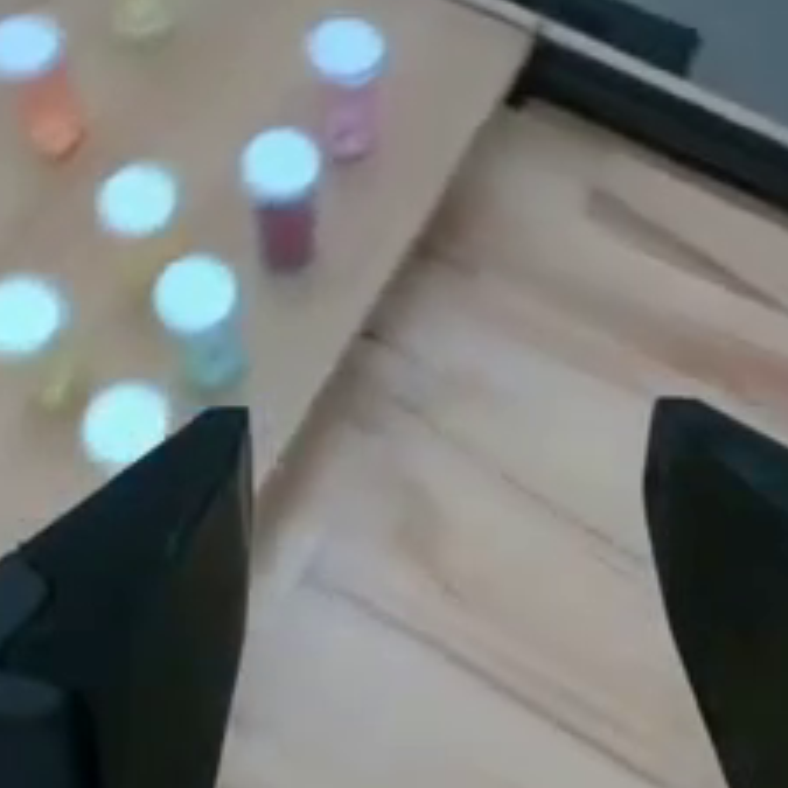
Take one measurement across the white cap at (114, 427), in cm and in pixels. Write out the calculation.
Physical size ≈ 2.7 cm
Edges: (84, 443), (166, 402)
Size in the image = √((166 - 84)² + (443 - 402)²) = 92 px
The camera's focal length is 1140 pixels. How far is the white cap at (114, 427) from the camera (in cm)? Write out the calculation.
Distance = focal length · physical size / size in the image = 1140 · 2.7 / 92 = 33.5 cm
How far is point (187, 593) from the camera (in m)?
0.079
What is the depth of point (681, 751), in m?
0.405
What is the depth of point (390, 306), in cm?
48.6
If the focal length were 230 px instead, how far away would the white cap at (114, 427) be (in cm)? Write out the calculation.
Distance = focal length · physical size / size in the image = 230 · 2.7 / 92 = 6.8 cm
